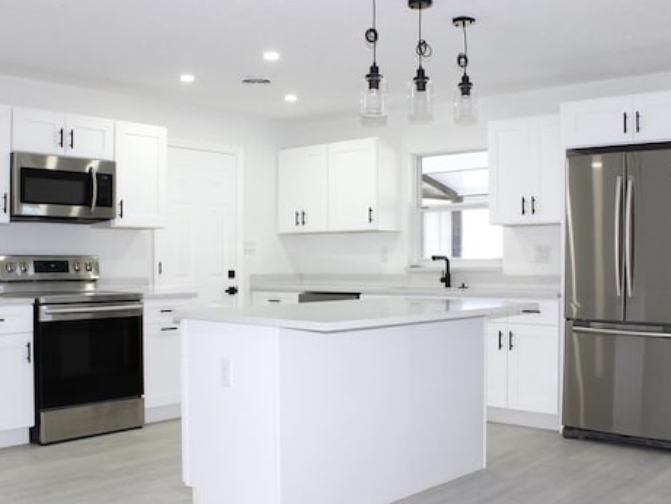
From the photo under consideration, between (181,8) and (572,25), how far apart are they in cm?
203

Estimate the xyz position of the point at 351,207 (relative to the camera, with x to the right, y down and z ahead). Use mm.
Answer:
(134, -368, 6493)

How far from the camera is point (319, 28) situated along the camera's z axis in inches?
166

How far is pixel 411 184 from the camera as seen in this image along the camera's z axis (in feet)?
21.4

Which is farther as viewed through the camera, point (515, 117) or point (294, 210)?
point (294, 210)

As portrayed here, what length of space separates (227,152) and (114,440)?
8.96 feet

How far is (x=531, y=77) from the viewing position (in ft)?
17.5

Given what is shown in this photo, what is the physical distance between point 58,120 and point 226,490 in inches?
117

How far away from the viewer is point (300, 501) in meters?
3.18

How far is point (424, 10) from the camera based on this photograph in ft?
12.8

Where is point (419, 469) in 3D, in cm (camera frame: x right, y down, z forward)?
(41, 105, 377)

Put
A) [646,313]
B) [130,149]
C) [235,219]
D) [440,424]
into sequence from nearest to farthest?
[440,424] → [646,313] → [130,149] → [235,219]

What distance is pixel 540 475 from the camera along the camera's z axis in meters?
4.04

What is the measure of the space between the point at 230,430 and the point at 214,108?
12.4ft

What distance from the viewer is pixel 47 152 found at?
5146 millimetres

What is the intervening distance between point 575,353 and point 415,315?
6.85 feet

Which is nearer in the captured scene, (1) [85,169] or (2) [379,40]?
(2) [379,40]

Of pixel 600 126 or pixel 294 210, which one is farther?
pixel 294 210

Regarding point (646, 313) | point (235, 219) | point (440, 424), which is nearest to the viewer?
point (440, 424)

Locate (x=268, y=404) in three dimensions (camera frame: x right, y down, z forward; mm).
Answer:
(-266, 606, 3127)

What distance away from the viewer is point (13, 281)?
5210 mm

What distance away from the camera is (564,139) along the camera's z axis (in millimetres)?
5019

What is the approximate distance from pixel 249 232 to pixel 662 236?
11.7 ft
